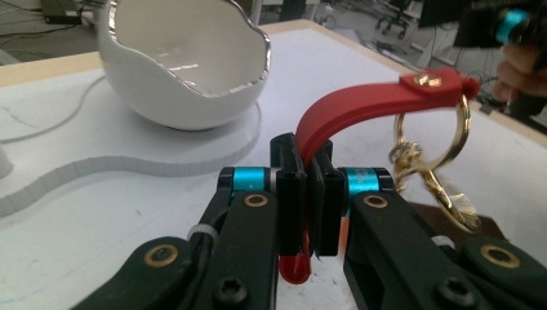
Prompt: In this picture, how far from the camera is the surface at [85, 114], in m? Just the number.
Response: 0.241

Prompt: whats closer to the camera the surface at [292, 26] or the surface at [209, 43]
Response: surface at [209, 43]

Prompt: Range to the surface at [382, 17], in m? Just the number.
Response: 3.478

